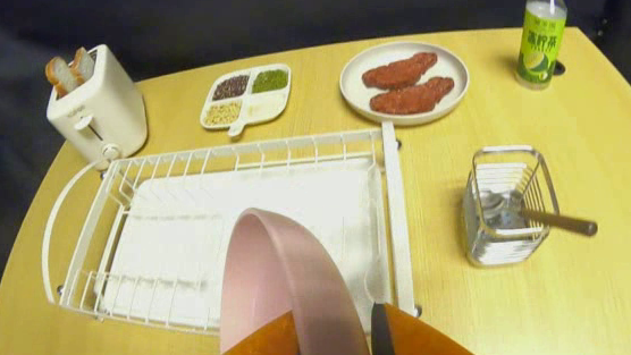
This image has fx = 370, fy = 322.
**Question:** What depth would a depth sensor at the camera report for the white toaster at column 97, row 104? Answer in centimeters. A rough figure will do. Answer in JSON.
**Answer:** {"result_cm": 49}

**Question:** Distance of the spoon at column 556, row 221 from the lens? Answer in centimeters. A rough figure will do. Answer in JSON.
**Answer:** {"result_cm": 25}

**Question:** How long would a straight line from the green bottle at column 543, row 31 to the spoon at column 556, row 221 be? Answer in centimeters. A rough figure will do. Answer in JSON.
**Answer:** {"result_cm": 33}

